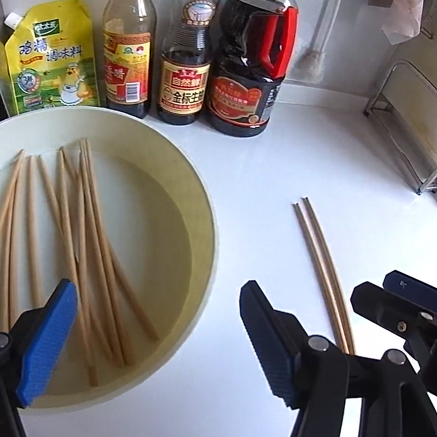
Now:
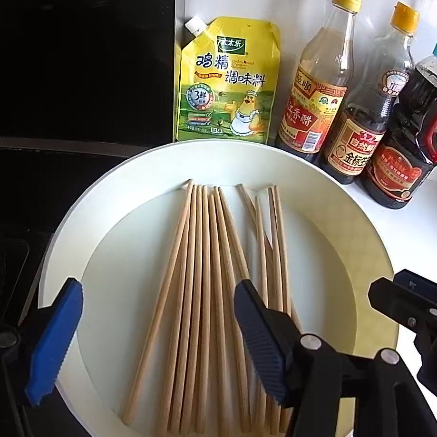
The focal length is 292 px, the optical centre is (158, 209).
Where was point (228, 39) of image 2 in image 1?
[44, 23]
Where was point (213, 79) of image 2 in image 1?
[36, 62]
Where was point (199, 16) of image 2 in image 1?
[14, 12]
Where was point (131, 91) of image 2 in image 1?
out of view
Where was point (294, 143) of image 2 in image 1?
[117, 98]
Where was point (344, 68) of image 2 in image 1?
[142, 15]
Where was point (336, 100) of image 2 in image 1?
[142, 47]
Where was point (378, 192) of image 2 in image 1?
[224, 124]
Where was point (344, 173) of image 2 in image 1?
[179, 113]
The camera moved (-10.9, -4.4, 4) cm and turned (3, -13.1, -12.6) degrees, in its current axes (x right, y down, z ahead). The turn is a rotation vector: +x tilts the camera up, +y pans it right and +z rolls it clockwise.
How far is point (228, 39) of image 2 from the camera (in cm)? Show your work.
In image 1: (44, 23)
Lens distortion: too large to triangulate
Depth ~ 30.6 cm
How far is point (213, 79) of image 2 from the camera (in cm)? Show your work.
In image 1: (36, 62)
Lens distortion: too large to triangulate
Depth ~ 33.3 cm
